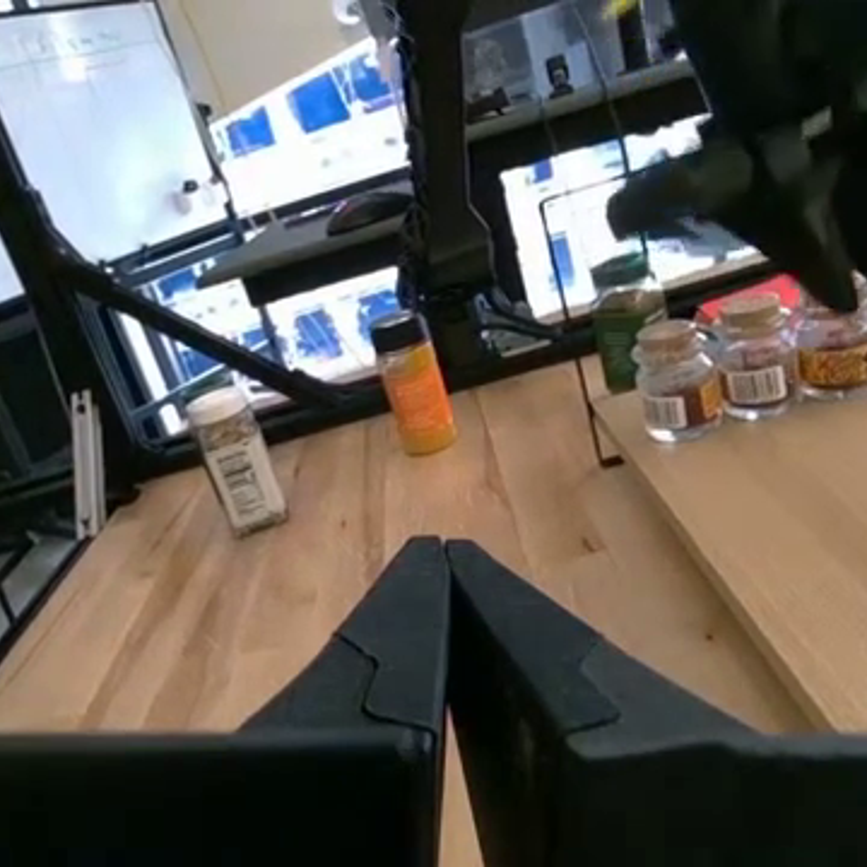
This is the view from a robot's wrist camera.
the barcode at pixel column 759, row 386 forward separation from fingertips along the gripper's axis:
30.2 cm.
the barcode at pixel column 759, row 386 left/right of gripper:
Right.
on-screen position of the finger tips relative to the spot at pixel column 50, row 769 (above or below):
Above.
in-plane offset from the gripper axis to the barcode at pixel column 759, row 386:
Right by 19.5 cm, down by 6.5 cm.
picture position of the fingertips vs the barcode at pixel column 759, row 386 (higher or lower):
Lower.
